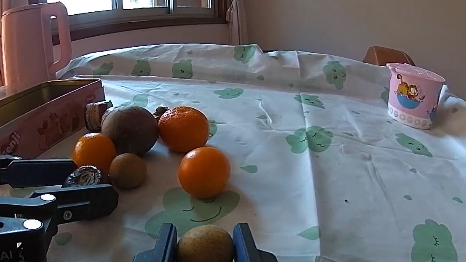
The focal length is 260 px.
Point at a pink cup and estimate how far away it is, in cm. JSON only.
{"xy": [415, 87], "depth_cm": 25.9}
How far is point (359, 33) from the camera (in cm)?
179.5
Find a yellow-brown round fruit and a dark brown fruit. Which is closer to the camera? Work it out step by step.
Yellow-brown round fruit: pixel (204, 252), depth ≈ 10.0 cm
Dark brown fruit: pixel (130, 127), depth ≈ 19.9 cm
Depths: 10.0 < 19.9
Closer to the camera: yellow-brown round fruit
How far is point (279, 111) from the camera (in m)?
0.31
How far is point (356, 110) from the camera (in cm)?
32.8
